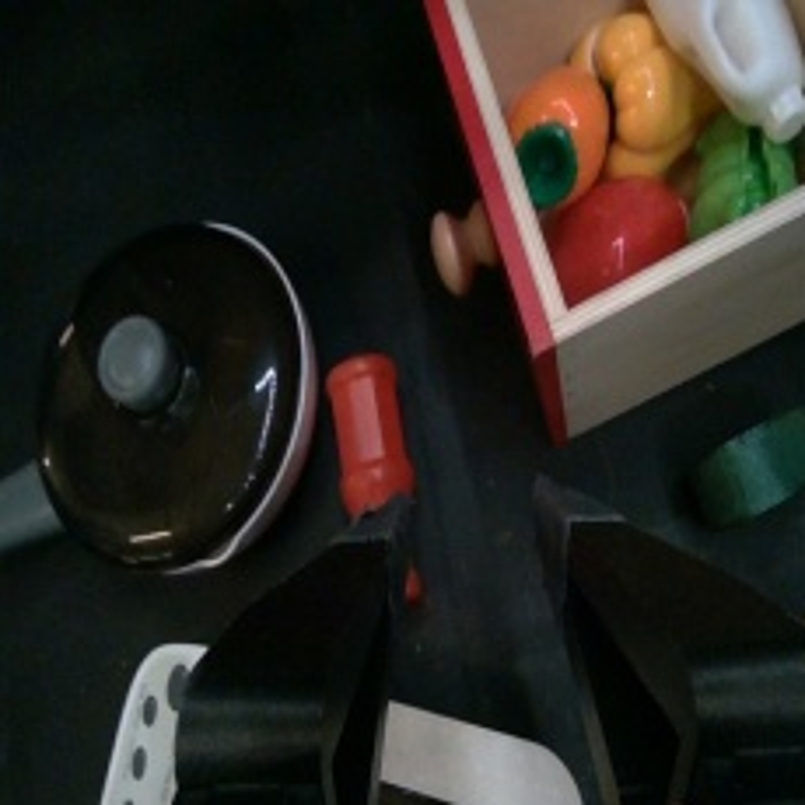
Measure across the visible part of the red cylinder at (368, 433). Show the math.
Real span ≈ 2.5 cm
Edges: (338, 439), (399, 428)
Apparent span = sqrt((399 - 338)^2 + (439 - 428)^2) = 62 px
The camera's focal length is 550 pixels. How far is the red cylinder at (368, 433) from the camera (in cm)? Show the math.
Distance from the camera = focal length * real span / apparent span = 550 * 2.5 / 62 = 22.2 cm
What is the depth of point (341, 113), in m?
0.295
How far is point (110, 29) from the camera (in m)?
0.335
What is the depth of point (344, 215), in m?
0.281
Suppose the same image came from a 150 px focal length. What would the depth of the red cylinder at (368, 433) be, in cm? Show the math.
Distance from the camera = focal length * real span / apparent span = 150 * 2.5 / 62 = 6.0 cm
